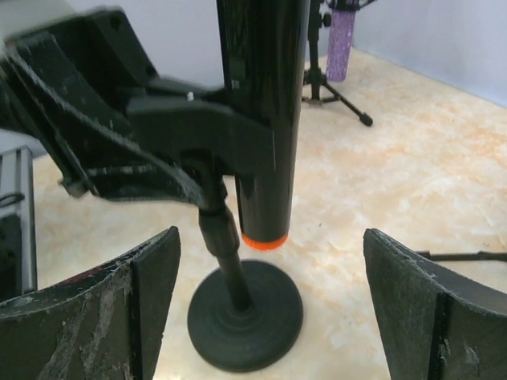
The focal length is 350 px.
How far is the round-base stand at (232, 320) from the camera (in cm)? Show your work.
Real span ≈ 10.7 cm
Edge pixels: (190, 335), (300, 298)
Span in the image = √((300 - 190)² + (335 - 298)²) = 116 px
Distance from the camera = focal length × real span / span in the image = 350 × 10.7 / 116 = 32.3 cm
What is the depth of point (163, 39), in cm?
64.8
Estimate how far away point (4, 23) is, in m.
0.177
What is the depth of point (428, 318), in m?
0.087
